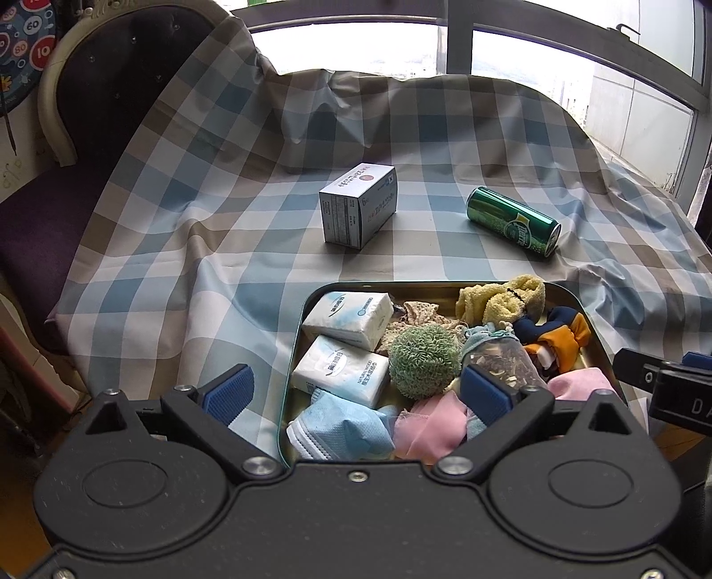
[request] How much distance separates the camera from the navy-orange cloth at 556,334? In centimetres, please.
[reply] Estimated at 25.6 cm.
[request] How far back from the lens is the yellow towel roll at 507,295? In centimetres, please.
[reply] 31.1 cm or so.
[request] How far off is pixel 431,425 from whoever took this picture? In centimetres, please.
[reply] 22.7 cm, roughly.
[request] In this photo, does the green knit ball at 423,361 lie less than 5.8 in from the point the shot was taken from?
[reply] no
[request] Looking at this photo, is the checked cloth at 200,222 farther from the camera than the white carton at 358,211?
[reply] yes
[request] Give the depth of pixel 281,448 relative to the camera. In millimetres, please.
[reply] Roughly 227 mm from the viewpoint.
